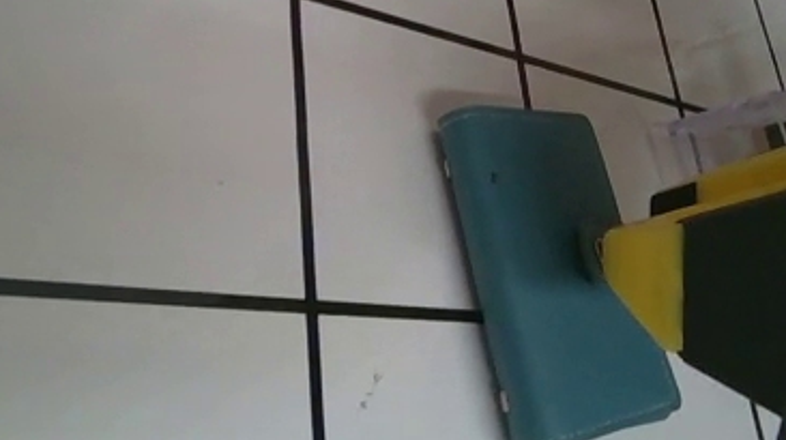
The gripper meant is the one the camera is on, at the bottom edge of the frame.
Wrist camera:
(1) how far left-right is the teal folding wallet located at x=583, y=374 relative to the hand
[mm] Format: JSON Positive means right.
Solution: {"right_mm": 67}
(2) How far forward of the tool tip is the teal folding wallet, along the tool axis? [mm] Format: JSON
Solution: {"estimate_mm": 126}
